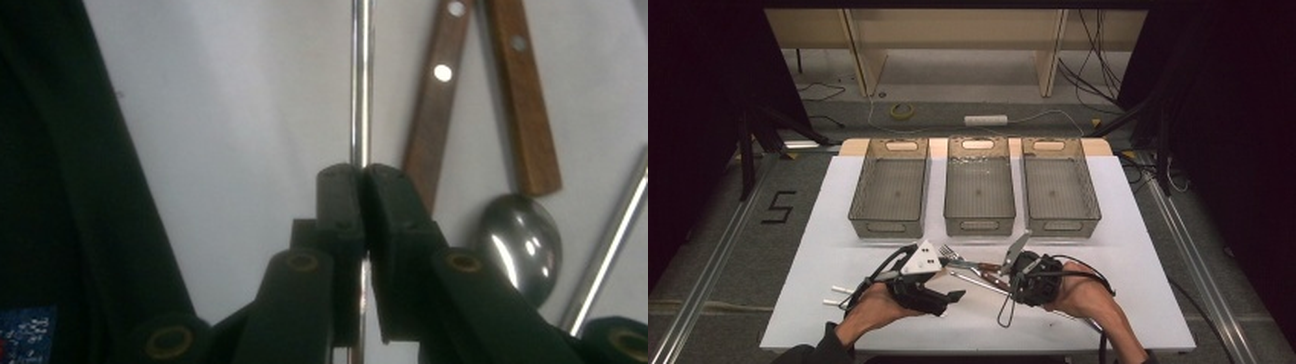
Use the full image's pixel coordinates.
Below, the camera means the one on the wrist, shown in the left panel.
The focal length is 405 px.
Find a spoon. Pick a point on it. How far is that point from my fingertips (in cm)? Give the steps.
Where the fingertips would meet: at (356, 193), depth: about 11.2 cm
Spoon: at (518, 244), depth: about 15.9 cm
Ahead = object depth - fingertip depth = 15.9 - 11.2 = 4.7 cm
Right of the fingertips: about 6.8 cm
Down from the fingertips: about 2.3 cm
Distance = sqrt(ahead^2 + right^2 + down^2) = sqrt(4.7^2 + 6.8^2 + 2.3^2) = 8.6 cm
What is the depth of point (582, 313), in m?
0.17
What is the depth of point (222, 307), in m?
0.17
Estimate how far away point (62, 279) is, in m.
0.21
